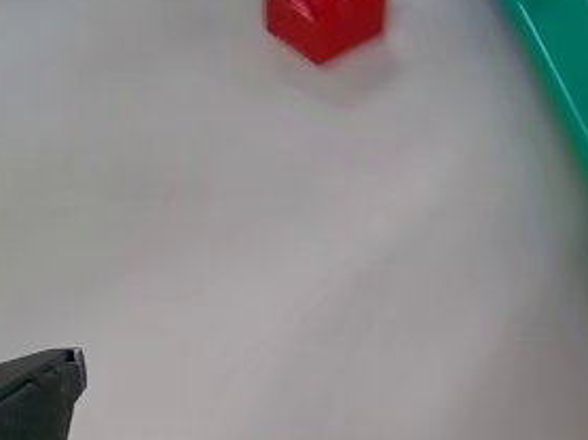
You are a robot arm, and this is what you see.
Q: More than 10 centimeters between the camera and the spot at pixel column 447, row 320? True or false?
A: true
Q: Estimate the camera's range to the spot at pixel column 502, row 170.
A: 26.2 centimeters, roughly.
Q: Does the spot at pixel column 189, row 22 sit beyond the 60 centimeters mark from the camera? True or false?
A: false
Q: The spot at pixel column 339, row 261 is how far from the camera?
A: I'd say 23.9 centimeters.
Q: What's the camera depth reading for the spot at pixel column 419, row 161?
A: I'd estimate 26.7 centimeters.
